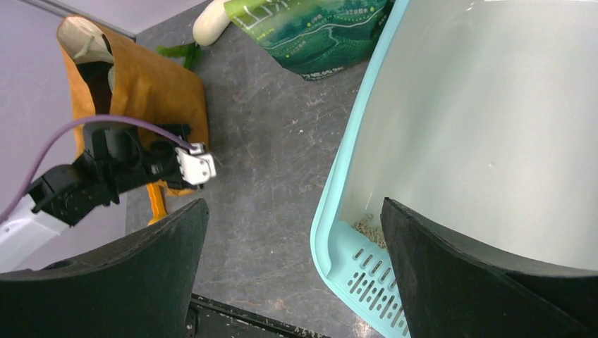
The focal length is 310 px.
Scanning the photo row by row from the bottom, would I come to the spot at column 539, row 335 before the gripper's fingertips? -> Yep.
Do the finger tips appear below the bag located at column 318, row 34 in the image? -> Yep.
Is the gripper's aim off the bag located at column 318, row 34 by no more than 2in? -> Nope.
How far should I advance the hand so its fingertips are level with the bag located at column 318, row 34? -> Approximately 33.2cm.
